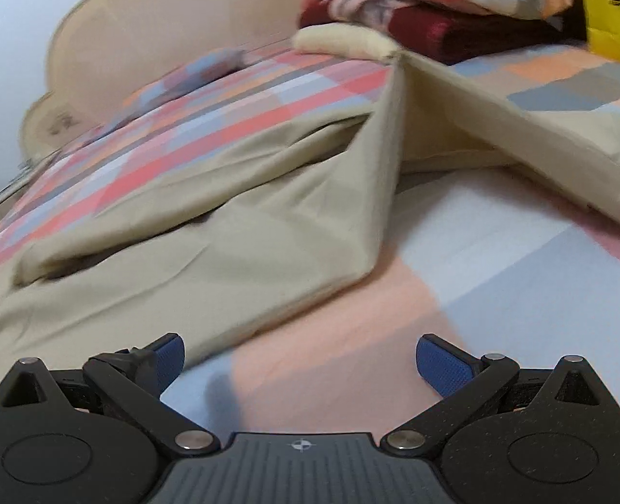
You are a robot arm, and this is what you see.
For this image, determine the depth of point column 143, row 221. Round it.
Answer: Looks like 27cm.
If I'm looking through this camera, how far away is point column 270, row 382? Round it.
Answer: 16cm, roughly.
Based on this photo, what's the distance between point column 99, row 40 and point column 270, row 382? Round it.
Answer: That's roughly 174cm.
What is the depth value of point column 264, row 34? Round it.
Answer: The camera is 144cm from point column 264, row 34.
